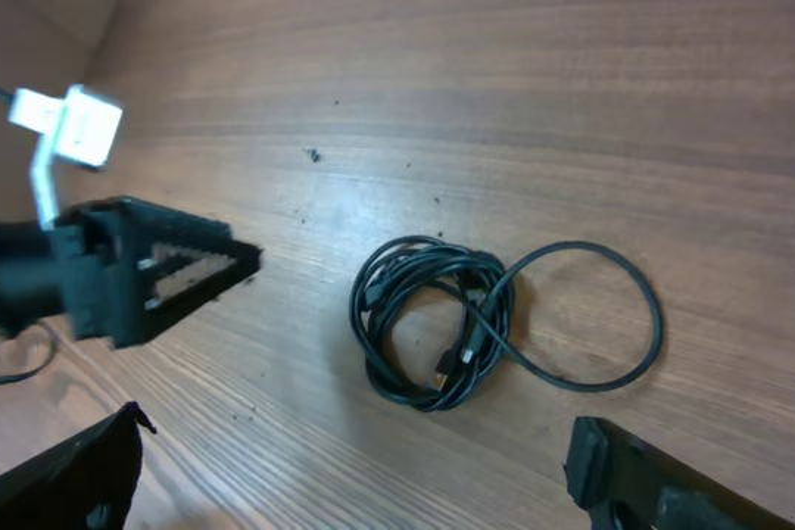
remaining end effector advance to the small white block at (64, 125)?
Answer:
approximately 18.4cm
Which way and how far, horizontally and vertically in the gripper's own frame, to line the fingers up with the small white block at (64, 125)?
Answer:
left 15.8cm, up 3.4cm
